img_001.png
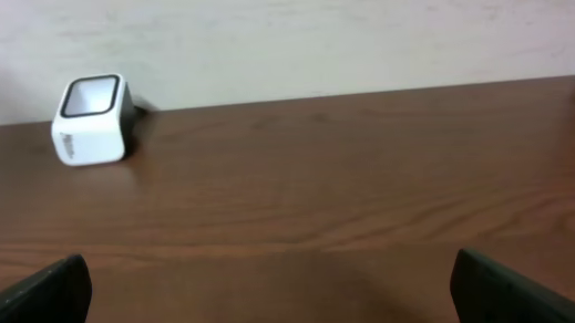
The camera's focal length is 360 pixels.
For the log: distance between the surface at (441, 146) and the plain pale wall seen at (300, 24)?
10.8 inches
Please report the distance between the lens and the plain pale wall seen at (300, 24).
21.8 inches
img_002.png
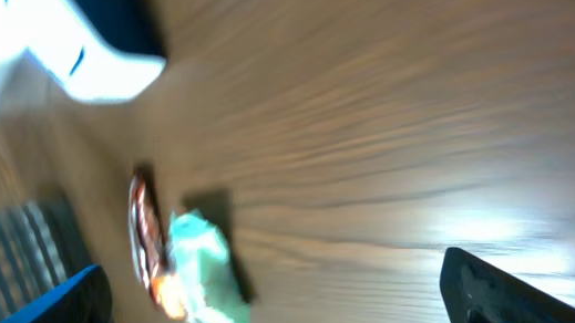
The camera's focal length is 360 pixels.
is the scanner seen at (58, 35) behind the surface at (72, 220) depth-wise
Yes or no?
no
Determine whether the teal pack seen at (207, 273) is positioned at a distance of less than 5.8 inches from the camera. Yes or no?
no
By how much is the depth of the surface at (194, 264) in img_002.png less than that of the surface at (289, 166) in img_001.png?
4.7 inches
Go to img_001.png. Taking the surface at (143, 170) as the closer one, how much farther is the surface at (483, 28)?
5.3 inches
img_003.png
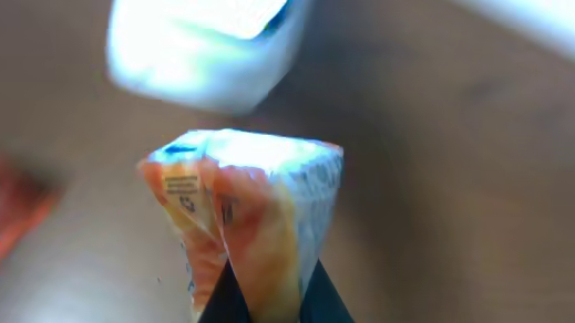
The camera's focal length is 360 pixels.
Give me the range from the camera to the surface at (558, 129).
13.6 inches
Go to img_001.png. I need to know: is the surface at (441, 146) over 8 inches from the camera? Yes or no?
yes
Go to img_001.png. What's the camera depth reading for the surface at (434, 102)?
22.5 inches
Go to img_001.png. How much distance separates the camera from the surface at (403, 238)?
13.0 inches
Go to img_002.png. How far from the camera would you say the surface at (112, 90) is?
12.5 inches
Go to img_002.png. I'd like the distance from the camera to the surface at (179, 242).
13.1 inches
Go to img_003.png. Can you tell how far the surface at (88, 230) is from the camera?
8.2 inches
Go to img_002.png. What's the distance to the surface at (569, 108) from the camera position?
5.9 inches
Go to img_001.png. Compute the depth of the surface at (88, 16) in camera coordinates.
20.5 inches
